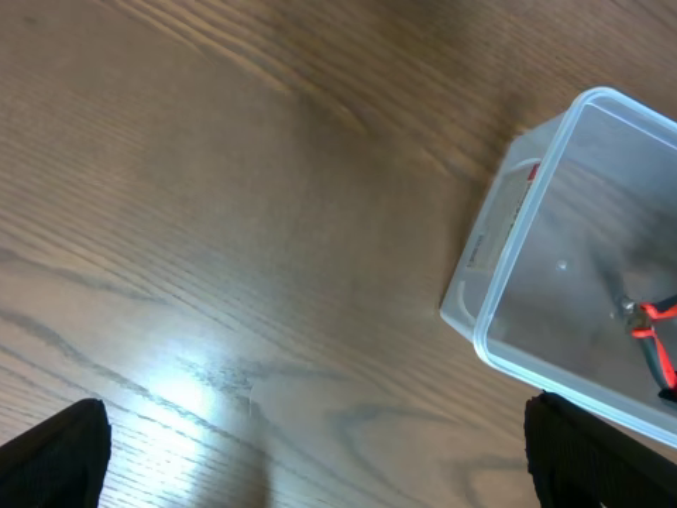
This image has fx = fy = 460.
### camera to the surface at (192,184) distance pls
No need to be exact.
Its depth is about 34 centimeters.

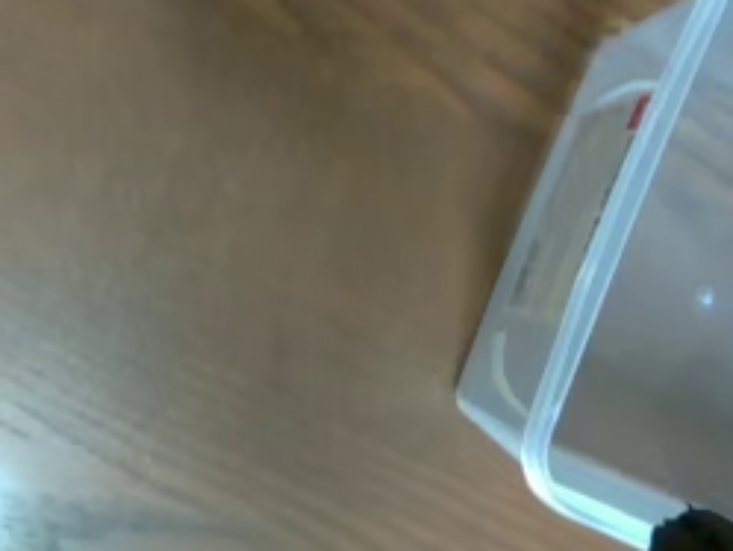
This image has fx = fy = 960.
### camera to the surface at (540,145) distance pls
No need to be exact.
Its depth is about 39 centimeters.

